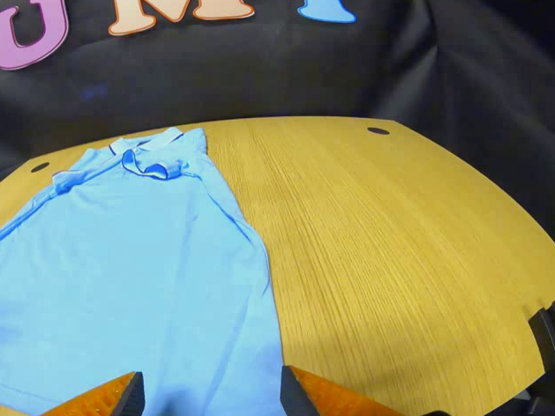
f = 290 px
Distance between the point at (255,273) and the point at (164,321) please
(Unit: m)
0.091
Distance between the point at (261,352) and the point at (162,82) please
(Unit: m)
0.708
Distance between the point at (334,59) and the point at (97,116) please
(Unit: m)
0.670
I need to know: is the point at (164,321) over 0.44 meters from the camera?
No.
i need the depth for the point at (255,273)
(Unit: m)
0.241
Camera-to-point at (97,116) range in m?
0.606
Which object, the point at (334,59) or the point at (261,352), has more distance to the camera?
point at (334,59)
